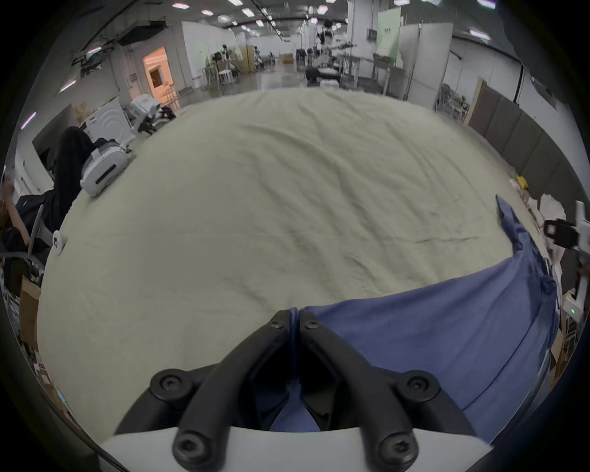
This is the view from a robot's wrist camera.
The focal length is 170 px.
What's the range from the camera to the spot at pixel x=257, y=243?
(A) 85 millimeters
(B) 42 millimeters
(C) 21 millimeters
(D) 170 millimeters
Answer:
(D)
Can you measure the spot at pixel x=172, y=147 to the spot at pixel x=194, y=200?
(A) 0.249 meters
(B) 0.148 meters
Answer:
(A)
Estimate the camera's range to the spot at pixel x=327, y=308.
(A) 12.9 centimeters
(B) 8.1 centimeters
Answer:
(A)
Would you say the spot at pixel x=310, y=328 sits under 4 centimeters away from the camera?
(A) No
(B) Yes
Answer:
(A)
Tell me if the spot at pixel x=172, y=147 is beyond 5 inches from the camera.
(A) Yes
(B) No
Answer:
(A)
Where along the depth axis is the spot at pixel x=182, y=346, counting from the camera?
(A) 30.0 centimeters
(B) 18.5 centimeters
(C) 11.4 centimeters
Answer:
(C)
